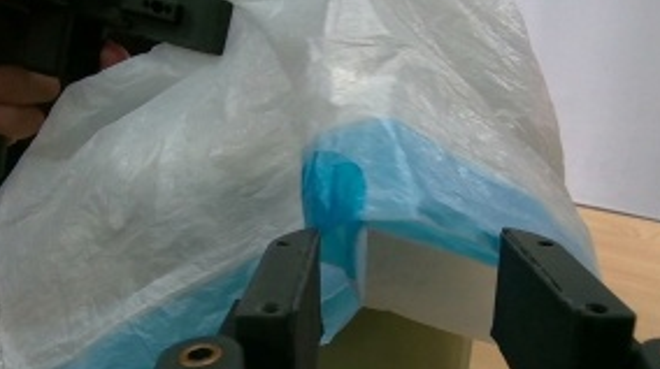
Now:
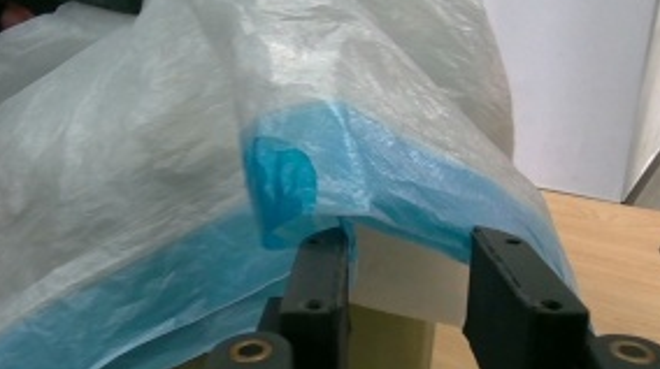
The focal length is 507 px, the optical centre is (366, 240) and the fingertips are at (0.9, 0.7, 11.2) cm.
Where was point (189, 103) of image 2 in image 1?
[262, 130]
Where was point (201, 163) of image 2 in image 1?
[277, 188]
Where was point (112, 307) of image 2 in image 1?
[202, 314]
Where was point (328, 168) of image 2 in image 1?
[378, 178]
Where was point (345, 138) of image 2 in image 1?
[395, 151]
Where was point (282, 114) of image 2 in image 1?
[340, 131]
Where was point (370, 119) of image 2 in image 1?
[421, 135]
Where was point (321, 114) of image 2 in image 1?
[375, 130]
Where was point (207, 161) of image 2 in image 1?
[283, 186]
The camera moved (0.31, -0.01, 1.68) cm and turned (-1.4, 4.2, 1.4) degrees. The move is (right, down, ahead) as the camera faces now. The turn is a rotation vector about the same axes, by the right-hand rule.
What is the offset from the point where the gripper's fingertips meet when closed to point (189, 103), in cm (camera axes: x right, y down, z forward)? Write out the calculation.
In image 1: (262, 130)
Lens distortion: small
Without the rotation = (262, 130) rotated by (1.4, -4.2, -1.4) degrees = (219, 118)
Parallax in x = 219 - 189 = 30 px
Pixels from centre = 219 - 366 = -147 px
Depth = (focal length * move right - pixels from centre * move ahead) / parallax = (507 * 0.31 - (-147) * 1.68) / 30 = (157.17 - (-246.96)) / 30 = 404.13 / 30 = 13.5 cm
Right of the camera = (x - centre x) * depth / focal length = (189 - 366) * 13.5 / 507 = -4.7 cm
Down from the camera = (y - centre y) * depth / focal length = (103 - 240) * 13.5 / 507 = -3.6 cm
From the fingertips = (right, down, depth) - fingertips = (-4.7, -3.6, 13.5) - (0.9, 0.7, 11.2) = (-5.6, -4.3, 2.3) cm
Between the fingers? no
